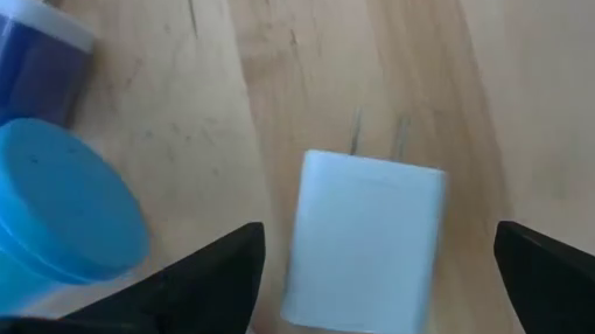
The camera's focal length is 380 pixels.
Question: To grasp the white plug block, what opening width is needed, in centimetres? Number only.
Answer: 3.8

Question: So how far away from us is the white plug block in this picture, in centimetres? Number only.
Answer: 9.9

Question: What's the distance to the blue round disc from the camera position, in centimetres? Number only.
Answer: 8.0

